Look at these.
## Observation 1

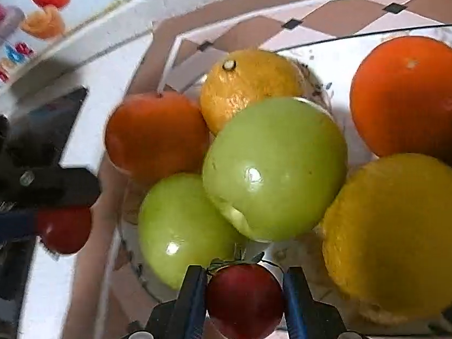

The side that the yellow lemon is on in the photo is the right.
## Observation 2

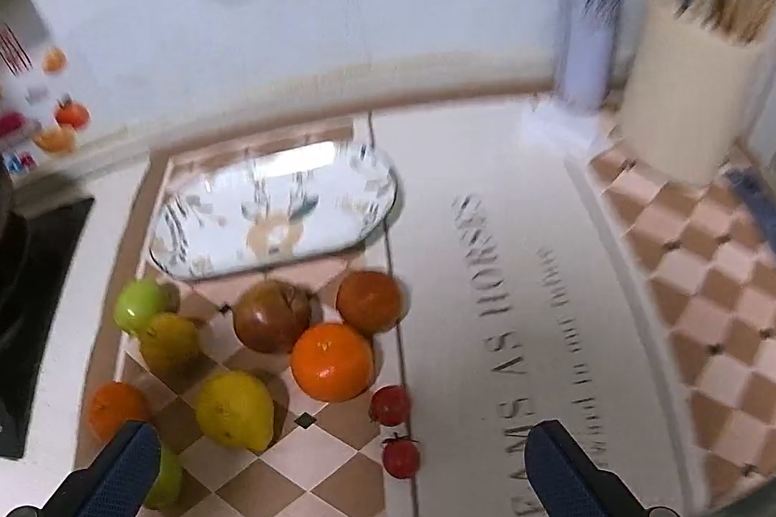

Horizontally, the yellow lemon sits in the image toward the left.
